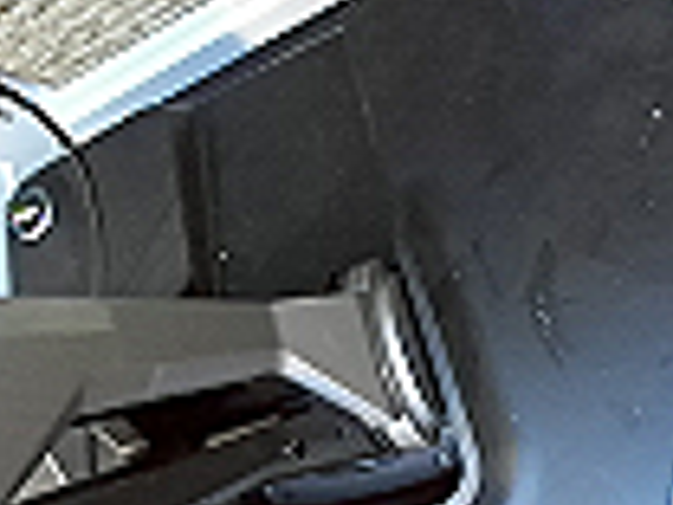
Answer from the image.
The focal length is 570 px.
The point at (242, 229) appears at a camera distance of 21 inches.
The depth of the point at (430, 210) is 17 inches.
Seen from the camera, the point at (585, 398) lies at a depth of 14 inches.
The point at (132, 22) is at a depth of 30 inches.
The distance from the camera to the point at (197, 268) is 20 inches.
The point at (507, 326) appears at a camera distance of 15 inches.
